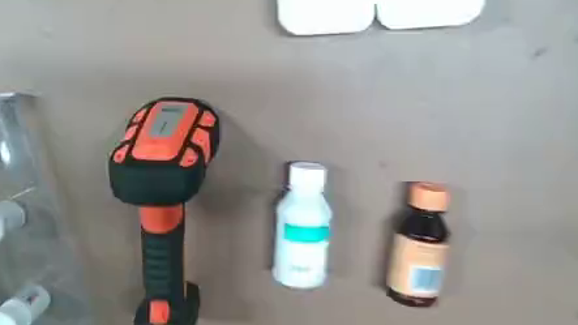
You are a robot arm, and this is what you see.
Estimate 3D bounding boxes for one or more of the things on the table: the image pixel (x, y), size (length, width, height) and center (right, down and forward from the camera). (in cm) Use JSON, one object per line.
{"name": "brown bottle", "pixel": [419, 253], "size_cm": [9.9, 4.1, 4.3], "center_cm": [10.8, 6.4, 42.5]}

